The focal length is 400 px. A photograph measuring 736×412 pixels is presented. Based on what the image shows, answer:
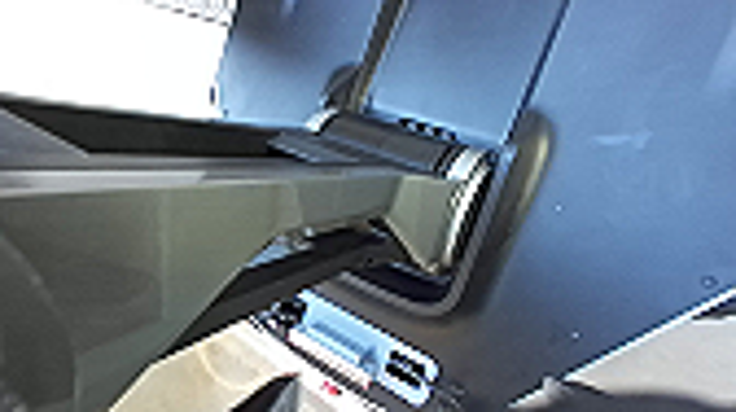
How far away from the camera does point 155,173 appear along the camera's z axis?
0.127 metres

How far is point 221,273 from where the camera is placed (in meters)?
0.156

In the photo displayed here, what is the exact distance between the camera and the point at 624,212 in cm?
35.6

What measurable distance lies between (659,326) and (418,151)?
0.261 m

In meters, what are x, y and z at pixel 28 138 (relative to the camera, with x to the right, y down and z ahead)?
(-0.105, -0.021, 0.123)

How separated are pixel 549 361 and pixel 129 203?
0.394m

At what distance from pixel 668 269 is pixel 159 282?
393mm

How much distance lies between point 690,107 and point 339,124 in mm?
308

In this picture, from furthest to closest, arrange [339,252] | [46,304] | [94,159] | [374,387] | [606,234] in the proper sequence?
[374,387], [606,234], [339,252], [94,159], [46,304]

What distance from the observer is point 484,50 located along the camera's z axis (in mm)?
423

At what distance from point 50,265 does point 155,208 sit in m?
0.029

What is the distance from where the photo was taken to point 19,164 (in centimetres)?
10.5

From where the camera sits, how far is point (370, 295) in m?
0.442

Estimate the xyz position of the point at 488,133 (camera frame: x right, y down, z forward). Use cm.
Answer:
(12.6, -7.5, 41.1)

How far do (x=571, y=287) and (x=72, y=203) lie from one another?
0.390 metres

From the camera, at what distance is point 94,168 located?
11.4cm

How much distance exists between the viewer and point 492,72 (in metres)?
0.416

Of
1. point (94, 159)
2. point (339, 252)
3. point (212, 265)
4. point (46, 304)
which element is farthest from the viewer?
point (339, 252)

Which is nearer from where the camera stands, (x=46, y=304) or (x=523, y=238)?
(x=46, y=304)

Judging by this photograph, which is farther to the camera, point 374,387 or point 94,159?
point 374,387

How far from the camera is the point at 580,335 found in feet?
1.215

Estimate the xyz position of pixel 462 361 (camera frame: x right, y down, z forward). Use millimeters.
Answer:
(100, 164, 415)

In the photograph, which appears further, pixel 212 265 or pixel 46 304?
pixel 212 265
